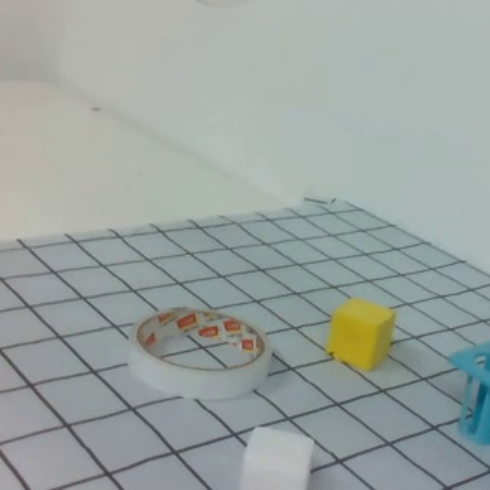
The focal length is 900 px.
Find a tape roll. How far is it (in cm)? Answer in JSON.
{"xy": [176, 379], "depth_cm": 54.5}
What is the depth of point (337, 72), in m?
0.945
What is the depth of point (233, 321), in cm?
62.5
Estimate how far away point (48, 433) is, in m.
0.491
